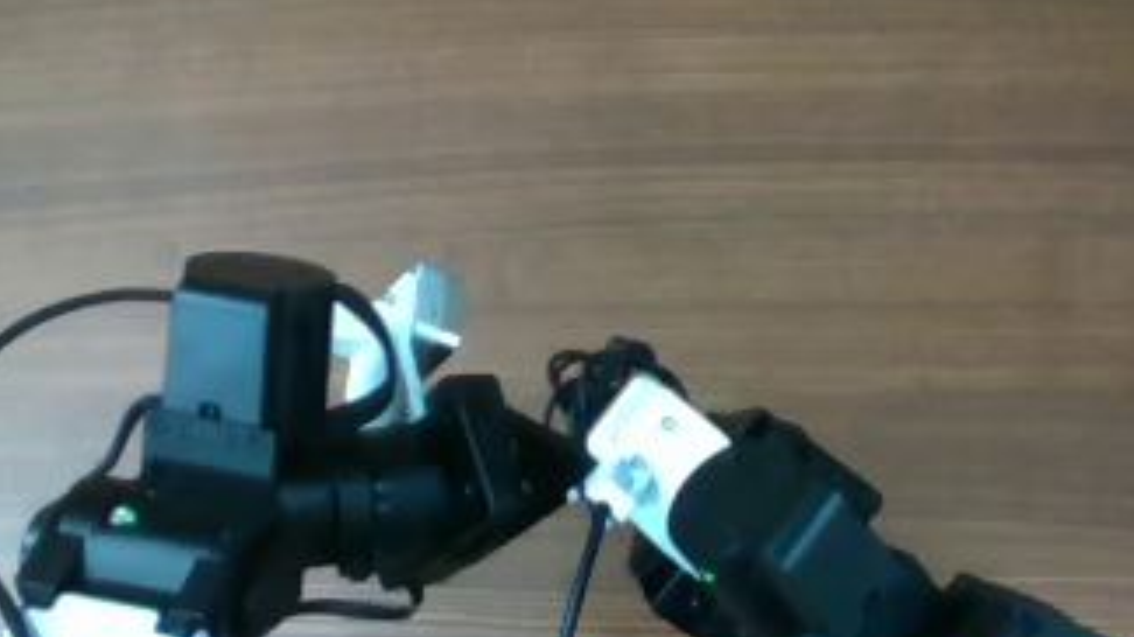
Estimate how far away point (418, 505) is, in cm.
66.4
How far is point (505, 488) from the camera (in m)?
0.660
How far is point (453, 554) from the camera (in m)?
0.692
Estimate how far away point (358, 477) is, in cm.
64.7
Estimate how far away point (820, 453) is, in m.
0.689
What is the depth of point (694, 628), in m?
0.704
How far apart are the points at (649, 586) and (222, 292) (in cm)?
23.4
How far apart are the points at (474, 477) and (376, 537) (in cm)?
4.7
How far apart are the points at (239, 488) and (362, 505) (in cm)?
6.4
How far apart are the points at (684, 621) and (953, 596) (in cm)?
14.4
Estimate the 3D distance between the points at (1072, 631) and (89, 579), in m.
0.333
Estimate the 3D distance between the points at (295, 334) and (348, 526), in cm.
8.7
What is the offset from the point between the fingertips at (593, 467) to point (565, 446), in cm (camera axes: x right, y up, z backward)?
-1.2, 1.0, 1.5
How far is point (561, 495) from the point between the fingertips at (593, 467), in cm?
3.5
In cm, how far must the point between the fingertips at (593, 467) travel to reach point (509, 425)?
6.0
